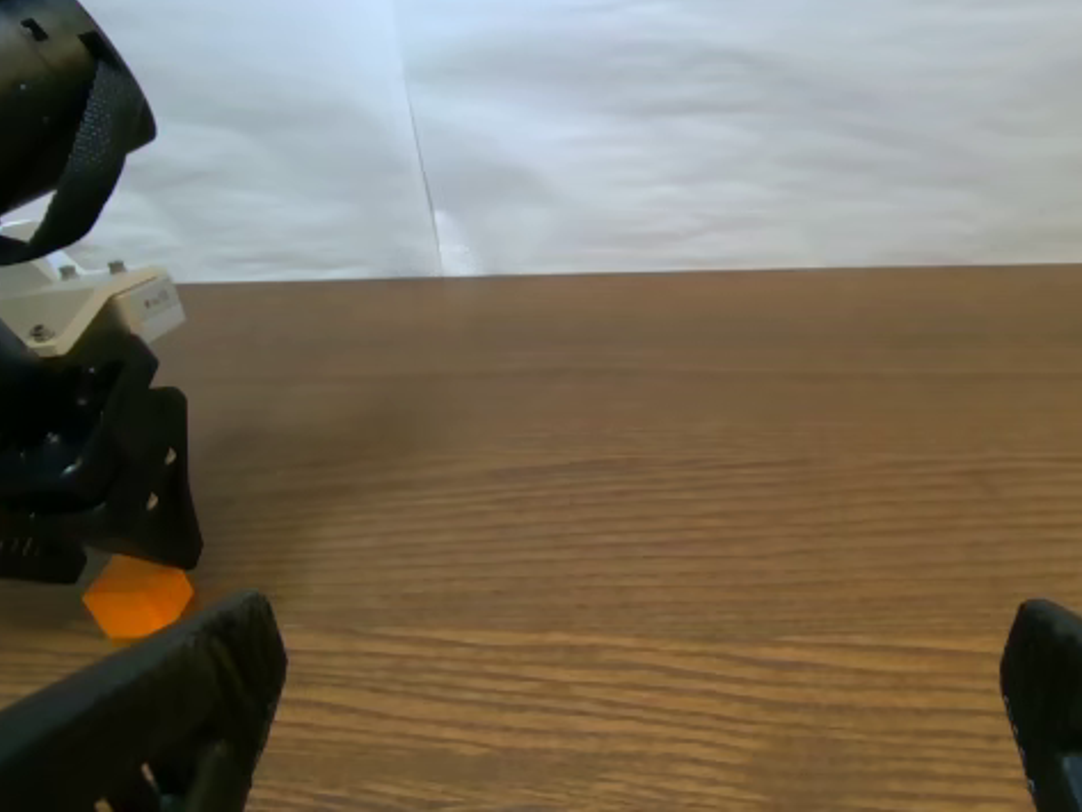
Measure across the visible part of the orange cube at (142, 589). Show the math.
Physical span ≈ 3.7 cm
Edge pixels: (108, 634), (162, 565)
Apparent span = √((162 - 108)² + (634 - 565)²) = 88 px
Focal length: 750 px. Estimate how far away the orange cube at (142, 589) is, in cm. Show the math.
Distance from the camera = focal length · physical span / apparent span = 750 · 3.7 / 88 = 31.5 cm
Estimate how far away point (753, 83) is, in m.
0.544
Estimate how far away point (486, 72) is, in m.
0.554
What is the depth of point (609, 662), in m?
0.303
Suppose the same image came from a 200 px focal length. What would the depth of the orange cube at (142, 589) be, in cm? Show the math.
Distance from the camera = focal length · physical span / apparent span = 200 · 3.7 / 88 = 8.4 cm
